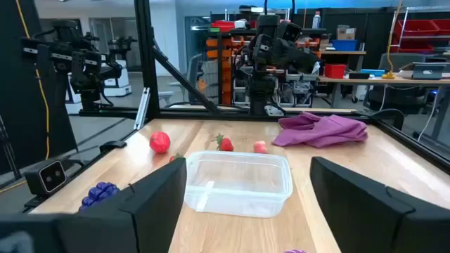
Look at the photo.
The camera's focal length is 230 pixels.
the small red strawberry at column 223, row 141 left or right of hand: left
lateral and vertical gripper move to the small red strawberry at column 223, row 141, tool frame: 1.6 cm left, then 16.8 cm down
